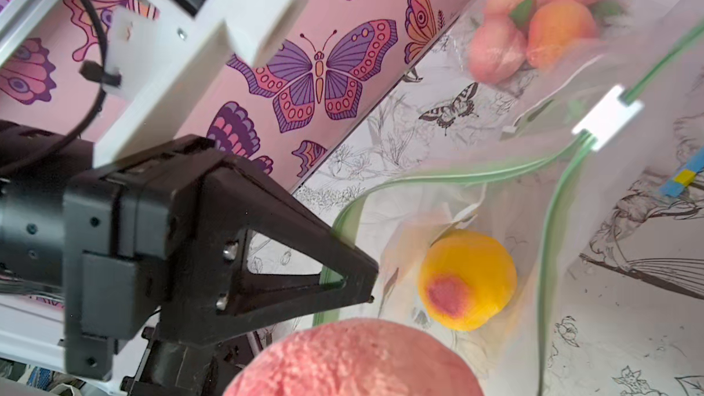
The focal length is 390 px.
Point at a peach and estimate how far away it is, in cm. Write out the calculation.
Location: (563, 22)
Edge pixels: (540, 7), (566, 48)
Size in the image = sqrt((566 - 540)^2 + (48 - 7)^2) = 49 px
Real size ≈ 5.4 cm
Depth = focal length * real size / size in the image = 390 * 5.4 / 49 = 43.0 cm
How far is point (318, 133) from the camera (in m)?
0.72
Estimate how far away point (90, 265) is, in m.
0.11
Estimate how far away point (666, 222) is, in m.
0.33
